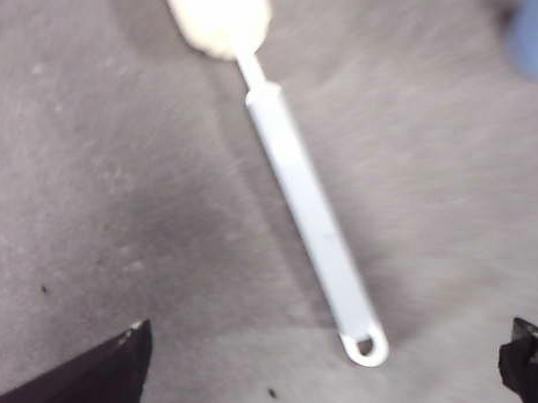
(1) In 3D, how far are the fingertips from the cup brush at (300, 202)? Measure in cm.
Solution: 16.3 centimeters
